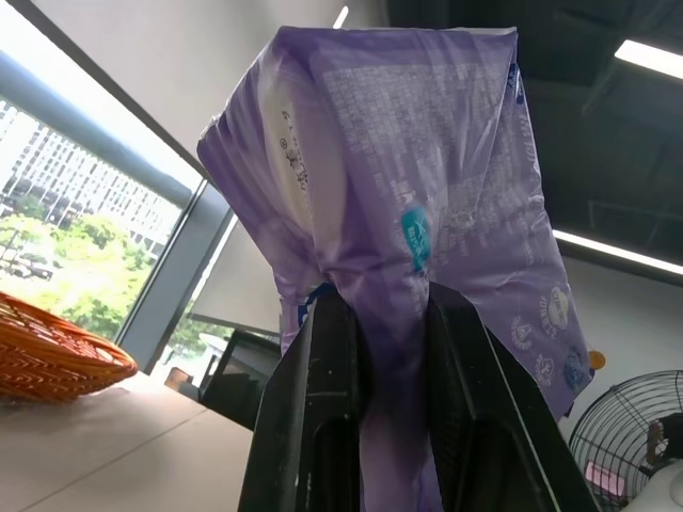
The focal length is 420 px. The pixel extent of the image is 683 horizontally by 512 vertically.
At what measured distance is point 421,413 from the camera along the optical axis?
7.7 cm

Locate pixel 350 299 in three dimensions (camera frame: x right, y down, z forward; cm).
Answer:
(0.2, 0.8, 7.7)

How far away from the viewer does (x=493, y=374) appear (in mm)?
64

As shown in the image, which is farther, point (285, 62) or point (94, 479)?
point (94, 479)

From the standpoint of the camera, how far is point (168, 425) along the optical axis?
58.4cm

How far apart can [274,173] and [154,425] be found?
58.4 centimetres

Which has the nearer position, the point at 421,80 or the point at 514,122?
the point at 421,80

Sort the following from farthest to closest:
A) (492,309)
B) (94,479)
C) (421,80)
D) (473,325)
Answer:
(94,479), (492,309), (421,80), (473,325)

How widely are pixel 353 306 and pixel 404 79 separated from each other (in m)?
0.049

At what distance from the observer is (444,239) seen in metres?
0.111

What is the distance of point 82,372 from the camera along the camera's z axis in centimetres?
50.1

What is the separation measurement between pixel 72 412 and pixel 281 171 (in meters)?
0.543

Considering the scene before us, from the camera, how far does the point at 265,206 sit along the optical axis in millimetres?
101

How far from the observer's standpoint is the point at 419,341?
76 millimetres

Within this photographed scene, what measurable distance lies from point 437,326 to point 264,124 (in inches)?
2.09

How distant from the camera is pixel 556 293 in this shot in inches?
5.46

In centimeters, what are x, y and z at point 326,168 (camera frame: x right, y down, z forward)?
(-0.3, -1.6, 7.7)

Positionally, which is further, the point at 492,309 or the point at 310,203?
the point at 492,309

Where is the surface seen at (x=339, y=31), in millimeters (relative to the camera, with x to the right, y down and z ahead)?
(0, -44, 81)

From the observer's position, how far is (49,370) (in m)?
0.473

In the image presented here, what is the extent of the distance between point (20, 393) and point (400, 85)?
1.827ft

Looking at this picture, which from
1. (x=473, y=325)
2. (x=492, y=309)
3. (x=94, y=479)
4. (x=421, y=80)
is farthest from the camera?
(x=94, y=479)

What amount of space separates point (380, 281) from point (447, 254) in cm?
4.4
